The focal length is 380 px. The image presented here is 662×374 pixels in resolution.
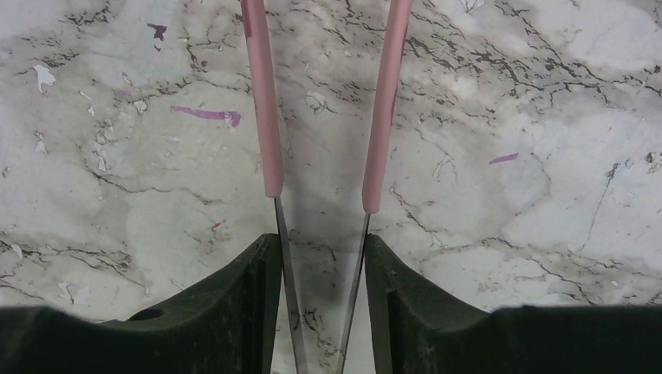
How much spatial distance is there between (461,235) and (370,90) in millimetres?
76

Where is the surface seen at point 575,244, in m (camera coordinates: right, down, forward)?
(0.114, 0.027, 0.172)

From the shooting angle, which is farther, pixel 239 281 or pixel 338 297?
pixel 338 297

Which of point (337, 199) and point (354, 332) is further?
point (354, 332)

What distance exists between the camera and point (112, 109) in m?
0.146

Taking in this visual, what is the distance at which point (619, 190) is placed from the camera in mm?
165

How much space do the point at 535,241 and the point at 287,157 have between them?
0.119 m

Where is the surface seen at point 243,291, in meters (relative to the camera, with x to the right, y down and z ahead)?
(-0.022, 0.026, 0.093)

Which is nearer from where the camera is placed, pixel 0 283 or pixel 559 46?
pixel 559 46

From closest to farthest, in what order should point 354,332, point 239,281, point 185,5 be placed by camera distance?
point 239,281, point 185,5, point 354,332

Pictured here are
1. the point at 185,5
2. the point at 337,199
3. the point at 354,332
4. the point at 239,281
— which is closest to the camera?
the point at 239,281

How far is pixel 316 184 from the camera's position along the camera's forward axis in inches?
6.24

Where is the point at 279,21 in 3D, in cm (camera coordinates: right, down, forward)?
(-1.9, -6.1, 13.9)

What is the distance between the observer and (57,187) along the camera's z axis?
154mm

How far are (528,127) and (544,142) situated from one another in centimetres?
1.0

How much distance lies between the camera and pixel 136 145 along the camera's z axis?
150mm

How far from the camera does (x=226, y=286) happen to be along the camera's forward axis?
0.297 feet

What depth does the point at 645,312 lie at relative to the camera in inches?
1.30

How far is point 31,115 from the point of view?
0.145 meters

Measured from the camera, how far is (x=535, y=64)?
0.483 feet

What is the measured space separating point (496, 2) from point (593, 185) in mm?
91

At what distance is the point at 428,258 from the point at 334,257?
4.3cm

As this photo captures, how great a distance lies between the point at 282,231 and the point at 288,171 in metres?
0.026
